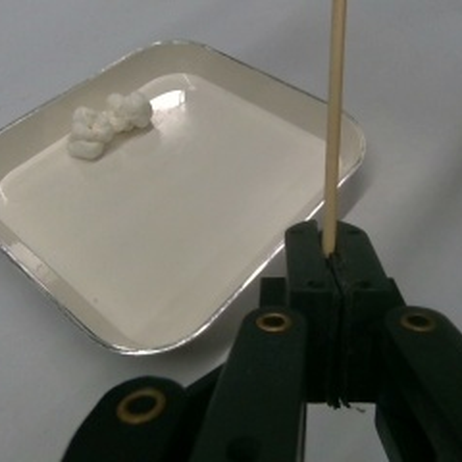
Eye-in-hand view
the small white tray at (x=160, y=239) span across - 15 cm
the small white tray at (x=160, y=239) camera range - 19 cm
